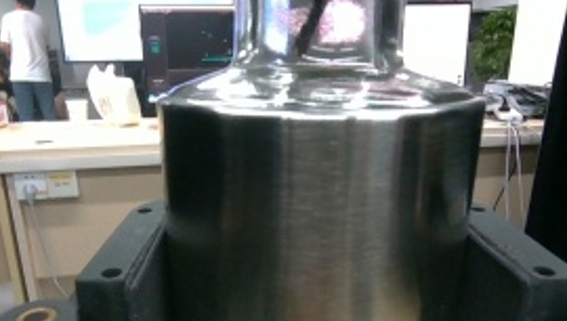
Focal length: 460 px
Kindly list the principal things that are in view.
Metallic container, black mounting parts, desk, screens, plastic bag, person, power outlet, green foliage

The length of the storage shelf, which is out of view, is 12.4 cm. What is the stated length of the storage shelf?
12.4 cm

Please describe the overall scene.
A shiny metallic container with a narrower upper section fills the centre of the view, with black mounting parts on either side. Behind it is a light-coloured desk with screens and other items in an indoor workspace. A person in a white top stands at the far left, and green foliage is visible on the right.

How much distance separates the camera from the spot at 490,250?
0.079 m

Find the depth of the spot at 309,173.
0.062 m

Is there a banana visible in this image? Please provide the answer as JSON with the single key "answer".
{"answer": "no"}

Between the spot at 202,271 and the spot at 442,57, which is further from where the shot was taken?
the spot at 442,57

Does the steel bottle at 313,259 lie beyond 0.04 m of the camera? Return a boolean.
true

